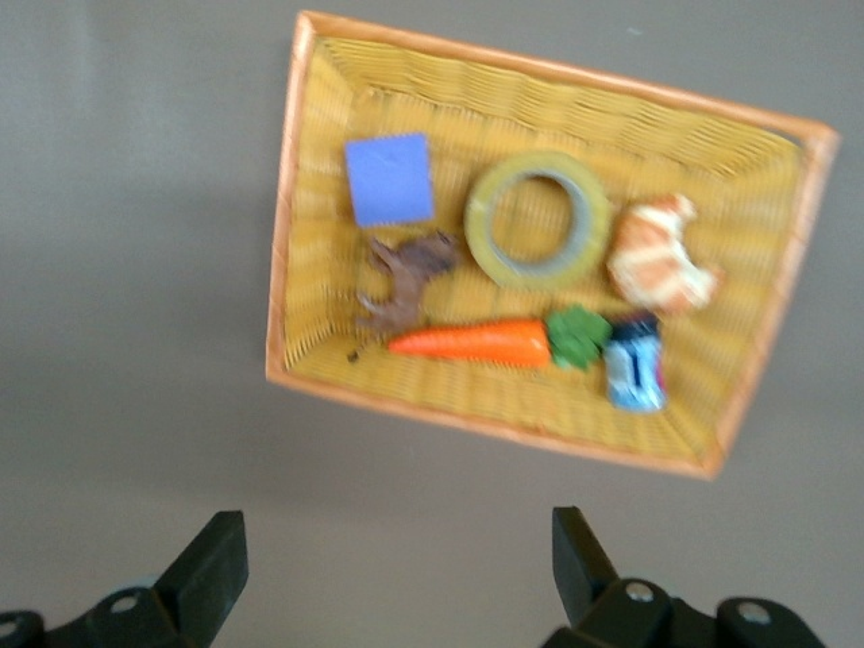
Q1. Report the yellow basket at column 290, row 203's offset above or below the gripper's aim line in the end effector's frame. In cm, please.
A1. The gripper should go 12.5cm up.

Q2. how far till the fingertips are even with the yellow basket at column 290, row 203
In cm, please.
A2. Roughly 25.1cm ahead of the tips.

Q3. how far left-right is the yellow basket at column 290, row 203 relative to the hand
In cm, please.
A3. That's 9.7cm to the left.

